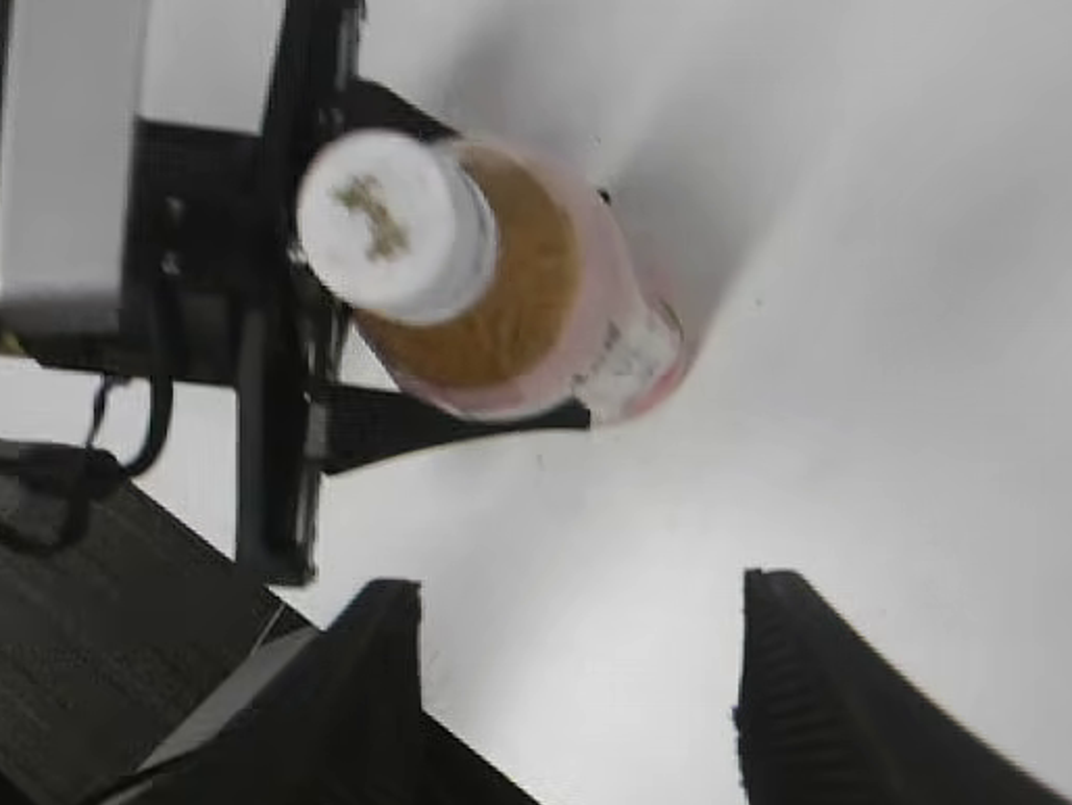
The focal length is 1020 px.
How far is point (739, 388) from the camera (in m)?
0.39
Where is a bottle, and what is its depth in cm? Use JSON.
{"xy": [482, 267], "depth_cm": 19.6}
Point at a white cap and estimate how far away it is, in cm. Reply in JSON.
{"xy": [399, 230], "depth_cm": 17.8}
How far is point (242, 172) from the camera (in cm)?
25.9
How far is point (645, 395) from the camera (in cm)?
34.3
